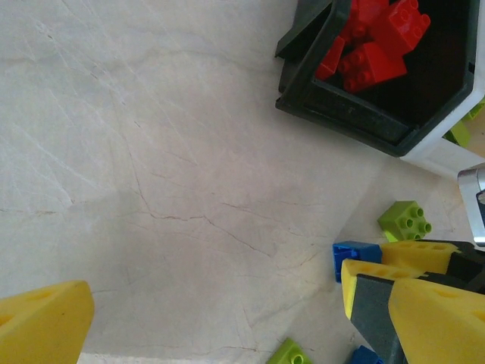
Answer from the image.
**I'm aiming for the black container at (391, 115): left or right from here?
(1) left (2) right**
(2)

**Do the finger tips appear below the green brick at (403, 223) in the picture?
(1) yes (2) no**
(1)

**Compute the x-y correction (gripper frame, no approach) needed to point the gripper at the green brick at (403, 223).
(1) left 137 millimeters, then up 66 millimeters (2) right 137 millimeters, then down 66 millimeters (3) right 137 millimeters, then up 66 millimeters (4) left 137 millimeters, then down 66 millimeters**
(2)

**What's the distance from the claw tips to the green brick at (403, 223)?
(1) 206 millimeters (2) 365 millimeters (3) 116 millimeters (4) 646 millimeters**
(1)

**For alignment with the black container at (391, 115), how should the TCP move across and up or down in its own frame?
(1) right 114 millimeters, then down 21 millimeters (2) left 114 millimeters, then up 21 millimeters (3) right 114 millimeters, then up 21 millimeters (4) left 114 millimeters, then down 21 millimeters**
(3)

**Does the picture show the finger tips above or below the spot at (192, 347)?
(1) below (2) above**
(2)

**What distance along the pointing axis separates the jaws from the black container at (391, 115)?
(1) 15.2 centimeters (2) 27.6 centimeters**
(1)

